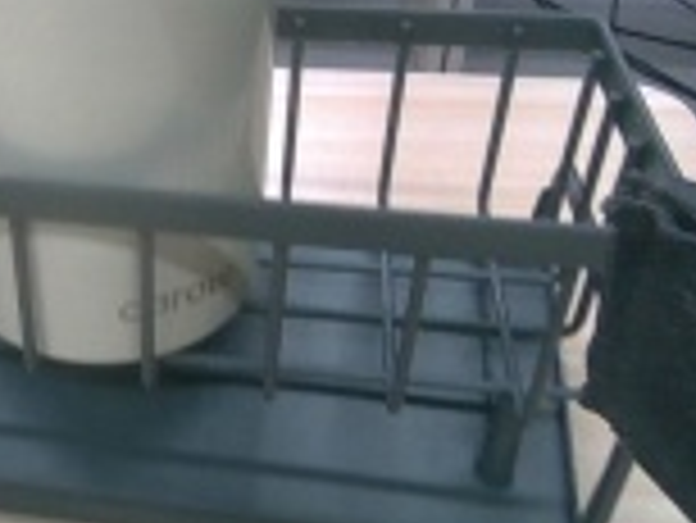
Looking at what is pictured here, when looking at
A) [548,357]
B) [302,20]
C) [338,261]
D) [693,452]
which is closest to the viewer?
[693,452]

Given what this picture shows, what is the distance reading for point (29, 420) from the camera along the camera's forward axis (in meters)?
0.247

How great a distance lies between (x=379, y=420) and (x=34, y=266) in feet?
0.321

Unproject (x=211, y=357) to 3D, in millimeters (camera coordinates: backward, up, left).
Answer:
(-263, -25, 36)

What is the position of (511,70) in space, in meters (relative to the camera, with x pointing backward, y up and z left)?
(-0.266, 0.049, -0.040)

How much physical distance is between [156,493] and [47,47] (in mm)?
118

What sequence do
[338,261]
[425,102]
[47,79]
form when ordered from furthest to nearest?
[425,102], [338,261], [47,79]

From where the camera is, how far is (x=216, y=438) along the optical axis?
0.825 ft

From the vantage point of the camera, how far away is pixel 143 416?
25.2 centimetres

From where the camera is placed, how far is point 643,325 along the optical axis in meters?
0.099

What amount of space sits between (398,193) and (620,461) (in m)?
0.163

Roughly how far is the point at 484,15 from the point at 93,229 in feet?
0.384

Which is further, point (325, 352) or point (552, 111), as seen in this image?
point (552, 111)

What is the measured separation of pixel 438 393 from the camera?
26.6 centimetres

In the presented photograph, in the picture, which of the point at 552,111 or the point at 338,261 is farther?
the point at 552,111

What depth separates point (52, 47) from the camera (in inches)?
6.80

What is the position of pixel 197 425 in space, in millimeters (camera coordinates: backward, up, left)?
(-253, -41, 38)

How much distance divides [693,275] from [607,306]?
1.3 cm

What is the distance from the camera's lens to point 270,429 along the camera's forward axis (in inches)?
10.03

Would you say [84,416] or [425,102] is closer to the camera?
[84,416]

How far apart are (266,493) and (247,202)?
0.288 feet

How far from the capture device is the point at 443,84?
1.454 ft

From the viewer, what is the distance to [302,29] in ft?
0.843
